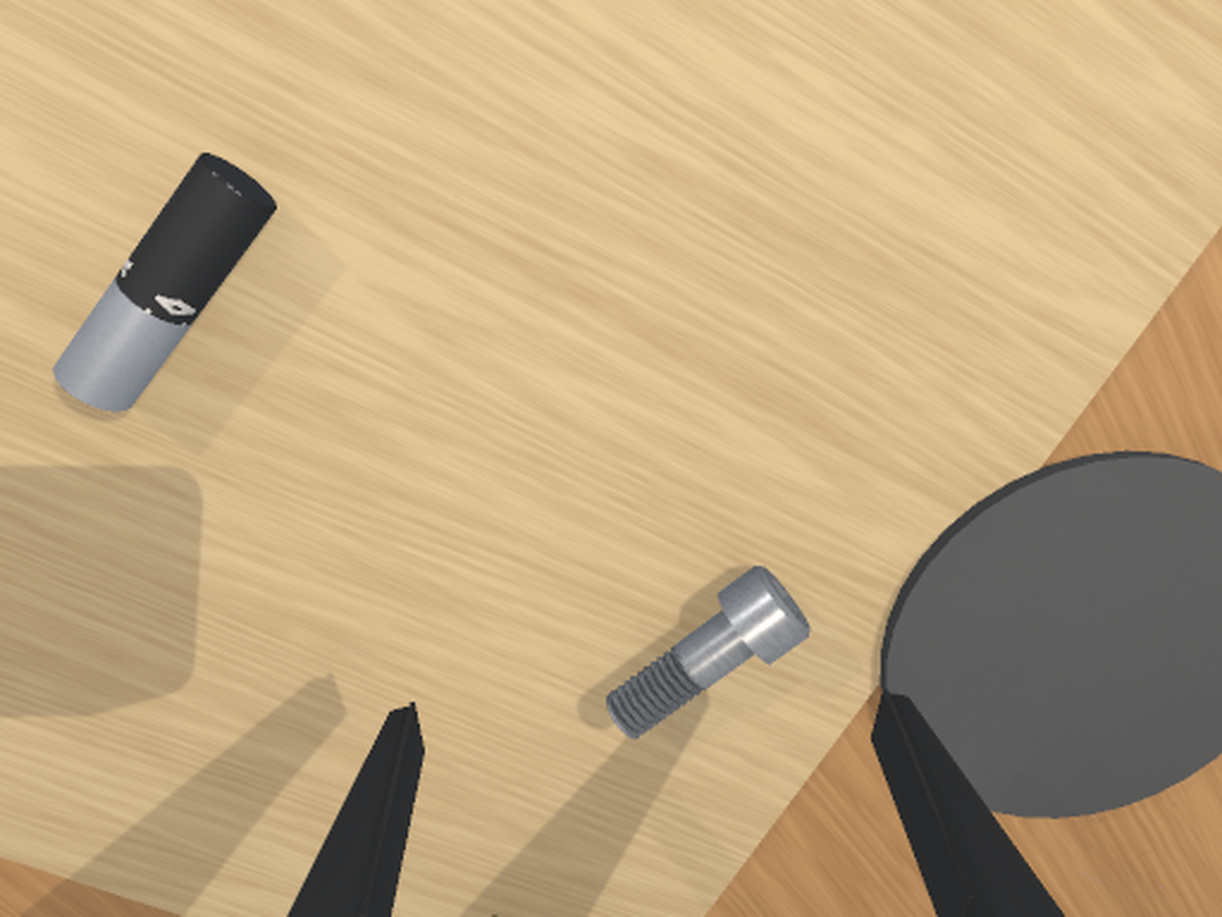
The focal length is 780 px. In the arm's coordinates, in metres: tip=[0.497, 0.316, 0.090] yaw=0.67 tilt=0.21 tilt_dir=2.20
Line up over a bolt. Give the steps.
Bolt: pixel (712, 650)
Going straight down, the gripper lands at: (633, 590)
Gap right in the image ≈ 0.016 m
Gap up in the image ≈ -0.007 m
Image right, in the arm's axes = (cos(yaw), sin(yaw)) = (cos(0.67), sin(0.67)) = (0.784, 0.621)
Image up, in the arm's axes = (-sin(yaw), cos(yaw)) = (-0.621, 0.784)
Move = gap right × image right + gap up × image up = 0.016 × (0.784, 0.621) + (-0.007) × (-0.621, 0.784) = (0.017, 0.004) m
Target = tip + move = (0.497, 0.316) + (0.017, 0.004) = (0.514, 0.320) m
Distance to move = √(0.017² + 0.004²) = 0.017 m
Lined up to begin with (within 0.02 m)? 0.017 < 0.02, so yes
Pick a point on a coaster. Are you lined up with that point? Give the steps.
Coaster: pixel (1070, 634)
Going straight down, the gripper lands at: (633, 590)
Gap right in the image ≈ 0.100 m
Gap up in the image ≈ -0.012 m
Image right, in the arm's axes = (cos(yaw), sin(yaw)) = (cos(0.67), sin(0.67)) = (0.784, 0.621)
Image up, in the arm's axes = (-sin(yaw), cos(yaw)) = (-0.621, 0.784)
Move = gap right × image right + gap up × image up = 0.100 × (0.784, 0.621) + (-0.012) × (-0.621, 0.784) = (0.086, 0.053) m
Target = tip + move = (0.497, 0.316) + (0.086, 0.053) = (0.583, 0.369) m
Distance to move = √(0.086² + 0.053²) = 0.101 m
Lined up (within 0.02 m)? 0.101 ≥ 0.02, so no
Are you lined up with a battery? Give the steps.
Battery: pixel (165, 285)
Going straight down, the gripper lands at: (633, 590)
Gap right in the image ≈ -0.083 m
Gap up in the image ≈ 0.071 m
Image right, in the arm's axes = (cos(yaw), sin(yaw)) = (cos(0.67), sin(0.67)) = (0.784, 0.621)
Image up, in the arm's axes = (-sin(yaw), cos(yaw)) = (-0.621, 0.784)
Move = gap right × image right + gap up × image up = -0.083 × (0.784, 0.621) + 0.071 × (-0.621, 0.784) = (-0.109, 0.004) m
Target = tip + move = (0.497, 0.316) + (-0.109, 0.004) = (0.388, 0.320) m
Distance to move = √((-0.109)² + 0.004²) = 0.109 m
Lined up (within 0.02 m)? 0.109 ≥ 0.02, so no
